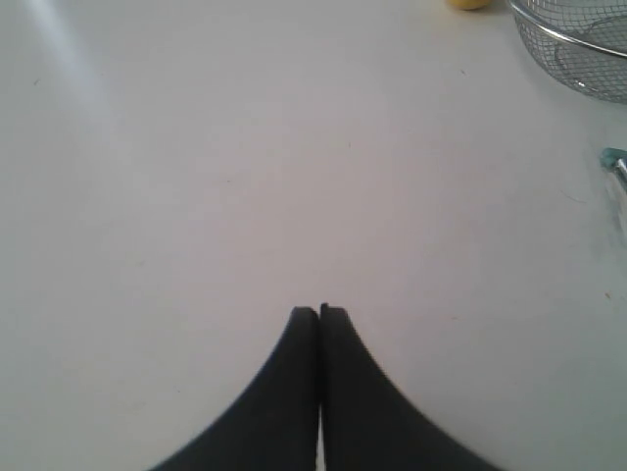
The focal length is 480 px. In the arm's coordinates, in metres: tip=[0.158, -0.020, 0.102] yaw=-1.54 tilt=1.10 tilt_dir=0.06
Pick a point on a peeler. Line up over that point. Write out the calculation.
Peeler: at (617, 162)
Where the gripper would land: (327, 466)
Offset right in the image ≈ 0.180 m
Offset up in the image ≈ 0.166 m
Image right, in the arm's axes = (cos(yaw), sin(yaw)) = (cos(-1.54), sin(-1.54)) = (0.031, -1.000)
Image up, in the arm's axes = (-sin(yaw), cos(yaw)) = (1.000, 0.031)
Move = offset right × image right + offset up × image up = 0.180 × (0.031, -1.000) + 0.166 × (1.000, 0.031) = (0.172, -0.175) m
Target = tip + move = (0.158, -0.020) + (0.172, -0.175) = (0.330, -0.195) m
Distance to move = √(0.172² + (-0.175)²) = 0.245 m
Already lined up (within 0.02 m)? 0.245 ≥ 0.02, so no
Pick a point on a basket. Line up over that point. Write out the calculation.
Basket: at (572, 43)
Where the gripper would land: (327, 466)
Offset right in the image ≈ 0.151 m
Offset up in the image ≈ 0.211 m
Image right, in the arm's axes = (cos(yaw), sin(yaw)) = (cos(-1.54), sin(-1.54)) = (0.031, -1.000)
Image up, in the arm's axes = (-sin(yaw), cos(yaw)) = (1.000, 0.031)
Move = offset right × image right + offset up × image up = 0.151 × (0.031, -1.000) + 0.211 × (1.000, 0.031) = (0.216, -0.144) m
Target = tip + move = (0.158, -0.020) + (0.216, -0.144) = (0.374, -0.164) m
Distance to move = √(0.216² + (-0.144)²) = 0.260 m
Already lined up (within 0.02 m)? 0.260 ≥ 0.02, so no
